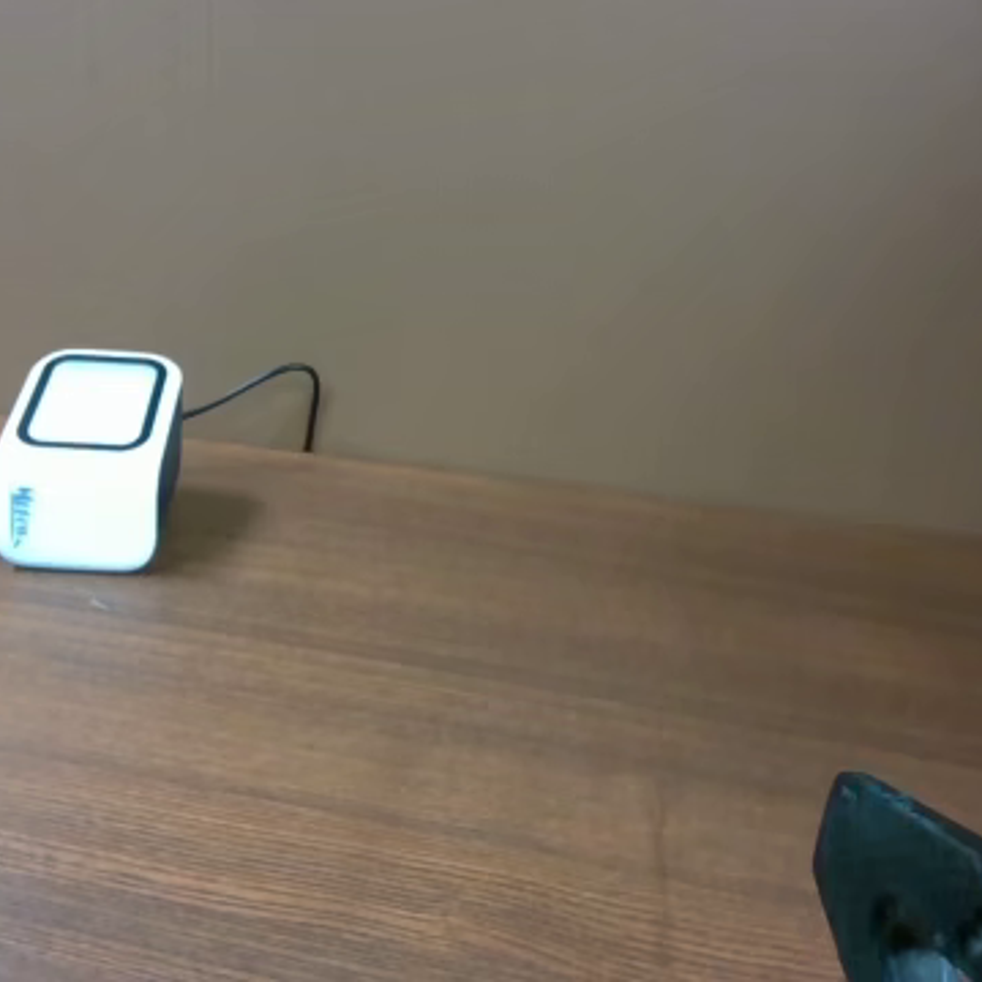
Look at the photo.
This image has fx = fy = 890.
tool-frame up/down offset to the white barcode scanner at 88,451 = down: 10.6 cm
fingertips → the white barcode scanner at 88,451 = 41.3 cm
